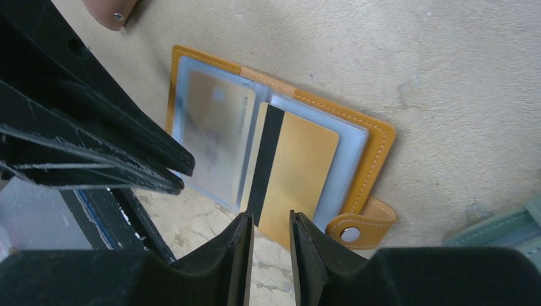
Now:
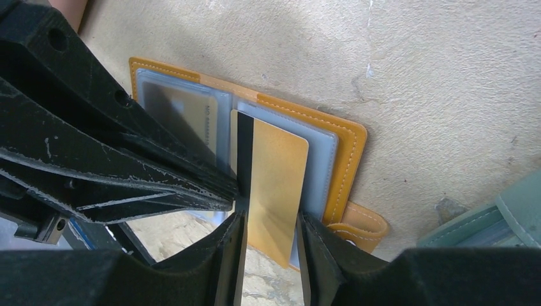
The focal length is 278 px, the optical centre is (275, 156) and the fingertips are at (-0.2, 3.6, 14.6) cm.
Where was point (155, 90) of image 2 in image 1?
[200, 80]
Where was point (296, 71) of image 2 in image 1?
[344, 75]
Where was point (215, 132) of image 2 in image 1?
[250, 123]
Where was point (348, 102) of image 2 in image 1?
[390, 107]
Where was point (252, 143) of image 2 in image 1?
[279, 134]
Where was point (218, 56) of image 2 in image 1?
[268, 54]
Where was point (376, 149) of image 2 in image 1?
[412, 152]
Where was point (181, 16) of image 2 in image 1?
[236, 14]
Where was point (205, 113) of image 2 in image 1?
[242, 104]
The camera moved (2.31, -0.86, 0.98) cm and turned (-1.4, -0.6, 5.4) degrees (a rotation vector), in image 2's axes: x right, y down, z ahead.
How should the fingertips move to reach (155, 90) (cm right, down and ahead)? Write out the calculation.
In image 1: (200, 80)
Lens distortion: small
With the camera's turn undone = (200, 80) rotated by (1.4, 0.6, -5.4) degrees = (195, 80)
Disparity in x = 195 − 155 = 40 px
Pixels from centre = 195 − 275 = -80 px
Depth = (focal length × move right − pixels from centre × move ahead) / disparity = (278 × 2.31 − (-80) × 0.98) / 40 = (642.18 − (-78.4)) / 40 = 720.58 / 40 = 18.0 cm
Right of the camera = (x − centre x) × depth / focal length = (155 − 275) × 18.0 / 278 = -7.8 cm
Down from the camera = (y − centre y) × depth / focal length = (90 − 156) × 18.0 / 278 = -4.3 cm
From the fingertips = (right, down, depth) − fingertips = (-7.8, -4.3, 18.0) − (-0.2, 3.6, 14.6) = (-7.6, -7.9, 3.4) cm
Between the fingers? no
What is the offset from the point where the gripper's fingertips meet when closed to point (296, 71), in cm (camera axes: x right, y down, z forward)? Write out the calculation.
In image 1: (344, 75)
Lens distortion: small
With the camera's turn undone = (344, 75) rotated by (1.4, 0.6, -5.4) degrees = (339, 61)
Disparity in x = 339 − 296 = 43 px
Pixels from centre = 339 − 275 = 64 px
Depth = (focal length × move right − pixels from centre × move ahead) / disparity = (278 × 2.31 − 64 × 0.98) / 43 = (642.18 − 62.72) / 43 = 579.46 / 43 = 13.5 cm
Right of the camera = (x − centre x) × depth / focal length = (296 − 275) × 13.5 / 278 = 1.0 cm
Down from the camera = (y − centre y) × depth / focal length = (71 − 156) × 13.5 / 278 = -4.1 cm
From the fingertips = (right, down, depth) − fingertips = (1.0, -4.1, 13.5) − (-0.2, 3.6, 14.6) = (1.2, -7.7, -1.1) cm
Between the fingers? no
